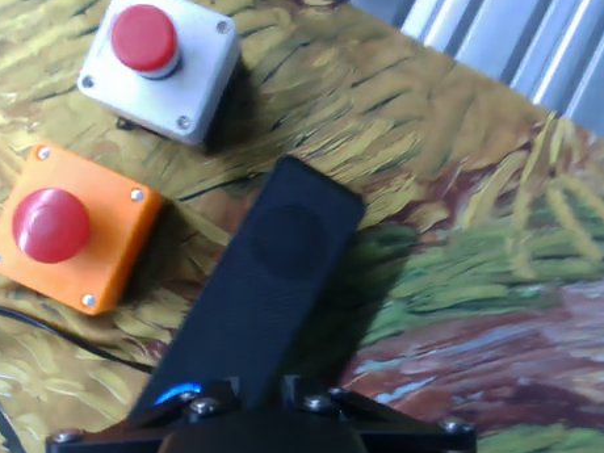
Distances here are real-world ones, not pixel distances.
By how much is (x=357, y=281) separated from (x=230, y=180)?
10.5cm

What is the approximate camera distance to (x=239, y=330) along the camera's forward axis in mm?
324

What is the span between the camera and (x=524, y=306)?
0.380 metres

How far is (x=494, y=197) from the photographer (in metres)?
0.385

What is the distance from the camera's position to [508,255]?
1.253 feet

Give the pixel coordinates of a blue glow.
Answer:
(176,390)

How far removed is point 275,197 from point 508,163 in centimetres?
16.0

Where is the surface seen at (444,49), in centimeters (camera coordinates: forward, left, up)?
(39.4, -9.3, 11.6)

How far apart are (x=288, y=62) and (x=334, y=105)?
4.2 centimetres

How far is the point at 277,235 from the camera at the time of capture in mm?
327

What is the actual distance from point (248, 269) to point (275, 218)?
0.032 metres

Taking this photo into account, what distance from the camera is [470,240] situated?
38.3 centimetres

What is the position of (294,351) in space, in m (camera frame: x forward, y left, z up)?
(0.378, 0.005, -0.079)

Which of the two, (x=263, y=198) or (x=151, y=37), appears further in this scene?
(x=263, y=198)

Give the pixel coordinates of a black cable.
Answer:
(5,311)

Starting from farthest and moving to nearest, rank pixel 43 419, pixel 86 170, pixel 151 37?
pixel 43 419 → pixel 86 170 → pixel 151 37

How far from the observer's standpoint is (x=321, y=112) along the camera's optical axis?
389 millimetres

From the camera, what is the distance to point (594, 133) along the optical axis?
0.388 m

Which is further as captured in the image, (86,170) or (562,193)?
(562,193)
